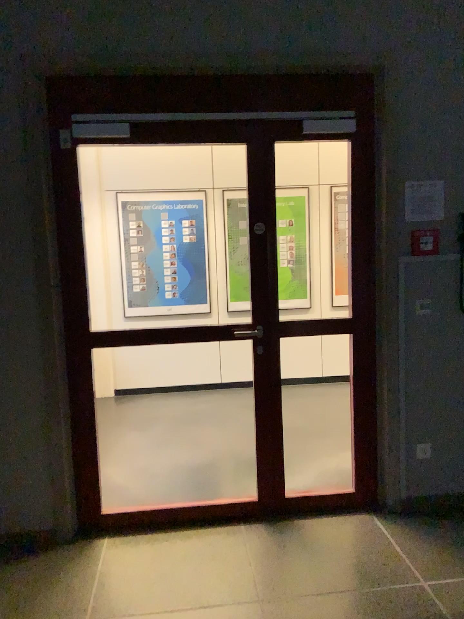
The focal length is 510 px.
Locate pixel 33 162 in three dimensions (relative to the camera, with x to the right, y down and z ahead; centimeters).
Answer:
(-99, -70, 257)

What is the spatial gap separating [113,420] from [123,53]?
3155 millimetres

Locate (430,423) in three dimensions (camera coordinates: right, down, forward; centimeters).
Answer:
(112, 67, 287)

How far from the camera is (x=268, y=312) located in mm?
2779

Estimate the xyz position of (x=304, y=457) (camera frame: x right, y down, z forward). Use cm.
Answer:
(53, 111, 369)

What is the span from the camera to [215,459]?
3.68 metres

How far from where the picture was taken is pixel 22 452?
2670 mm

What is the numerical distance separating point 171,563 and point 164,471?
1018mm

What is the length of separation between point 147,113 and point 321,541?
2337mm

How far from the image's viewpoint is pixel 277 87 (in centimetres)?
263

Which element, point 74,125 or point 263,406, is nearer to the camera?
point 74,125

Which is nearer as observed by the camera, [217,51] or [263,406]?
[217,51]

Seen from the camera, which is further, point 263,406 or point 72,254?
point 263,406

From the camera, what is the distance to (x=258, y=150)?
267 cm

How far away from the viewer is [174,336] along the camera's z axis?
9.10 feet

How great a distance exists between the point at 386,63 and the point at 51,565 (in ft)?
9.94

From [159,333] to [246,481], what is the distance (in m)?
1.24

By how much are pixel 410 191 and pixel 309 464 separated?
1.96m

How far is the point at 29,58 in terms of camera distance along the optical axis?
249 cm

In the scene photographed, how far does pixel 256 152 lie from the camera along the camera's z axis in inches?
105

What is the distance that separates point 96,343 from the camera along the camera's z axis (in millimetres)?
2691
